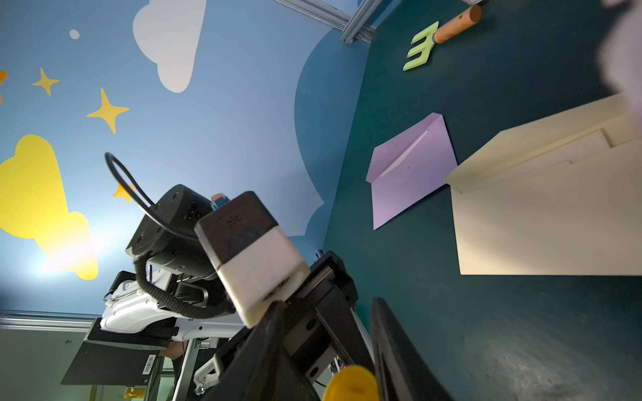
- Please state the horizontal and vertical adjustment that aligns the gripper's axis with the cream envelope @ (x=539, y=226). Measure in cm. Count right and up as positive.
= (19.9, -3.8)
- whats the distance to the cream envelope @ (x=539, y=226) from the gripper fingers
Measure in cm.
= 23.2
